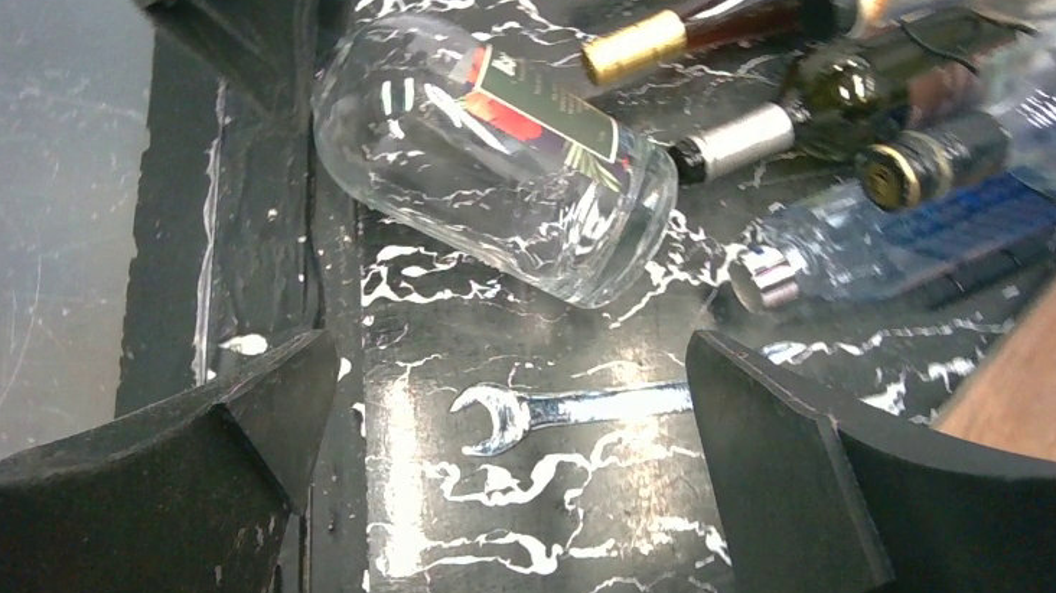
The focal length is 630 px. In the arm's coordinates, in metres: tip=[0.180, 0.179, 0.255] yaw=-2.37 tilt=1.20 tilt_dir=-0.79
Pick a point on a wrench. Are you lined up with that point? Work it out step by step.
Wrench: pixel (524, 413)
Going straight down, the gripper lands at: (519, 422)
Offset right in the image ≈ 0.003 m
Offset up in the image ≈ 0.006 m
Image right, in the arm's axes = (cos(yaw), sin(yaw)) = (cos(-2.37), sin(-2.37)) = (-0.717, -0.697)
Image up, in the arm's axes = (-sin(yaw), cos(yaw)) = (0.697, -0.717)
Move = offset right × image right + offset up × image up = 0.003 × (-0.717, -0.697) + 0.006 × (0.697, -0.717) = (0.002, -0.006) m
Goal = tip + move = (0.180, 0.179) + (0.002, -0.006) = (0.182, 0.173) m
Distance to move = √(0.002² + (-0.006)²) = 0.006 m
Lined up (within 0.02 m)? 0.006 < 0.02, so yes
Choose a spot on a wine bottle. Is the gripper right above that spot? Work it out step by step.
Wine bottle: pixel (745, 9)
Going straight down, the gripper lands at: (519, 422)
Offset right in the image ≈ 0.149 m
Offset up in the image ≈ 0.252 m
Image right, in the arm's axes = (cos(yaw), sin(yaw)) = (cos(-2.37), sin(-2.37)) = (-0.717, -0.697)
Image up, in the arm's axes = (-sin(yaw), cos(yaw)) = (0.697, -0.717)
Move = offset right × image right + offset up × image up = 0.149 × (-0.717, -0.697) + 0.252 × (0.697, -0.717) = (0.069, -0.285) m
Goal = tip + move = (0.180, 0.179) + (0.069, -0.285) = (0.249, -0.106) m
Distance to move = √(0.069² + (-0.285)²) = 0.293 m
Lined up (within 0.02 m)? 0.293 ≥ 0.02, so no
